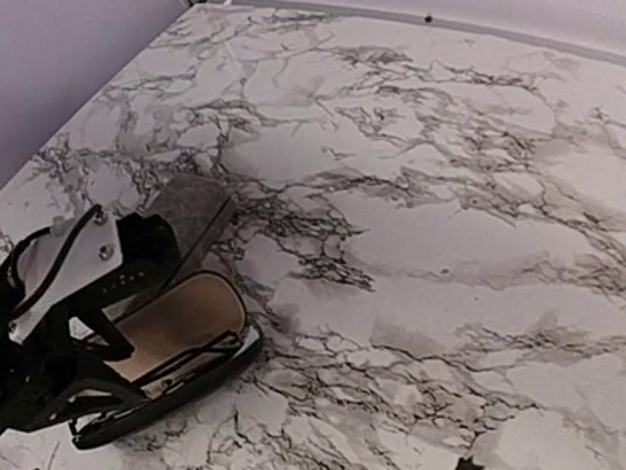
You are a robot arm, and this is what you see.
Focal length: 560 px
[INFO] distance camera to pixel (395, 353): 14.9in
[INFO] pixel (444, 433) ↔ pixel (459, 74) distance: 13.8in
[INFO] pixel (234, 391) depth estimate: 15.6in
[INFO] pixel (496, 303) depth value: 14.8in
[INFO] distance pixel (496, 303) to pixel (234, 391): 7.8in
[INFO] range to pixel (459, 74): 20.9in
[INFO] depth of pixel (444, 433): 13.1in
